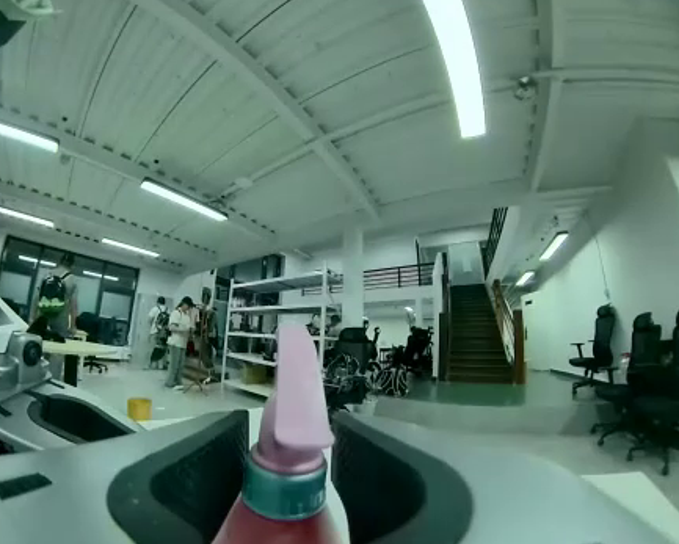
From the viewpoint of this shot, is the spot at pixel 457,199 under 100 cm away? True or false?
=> False
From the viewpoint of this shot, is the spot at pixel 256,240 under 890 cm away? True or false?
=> True
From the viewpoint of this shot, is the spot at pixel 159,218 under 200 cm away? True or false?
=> False
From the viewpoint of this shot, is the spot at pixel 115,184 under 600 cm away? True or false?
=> True
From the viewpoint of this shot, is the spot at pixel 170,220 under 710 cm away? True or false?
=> True
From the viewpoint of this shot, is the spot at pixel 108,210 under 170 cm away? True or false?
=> False
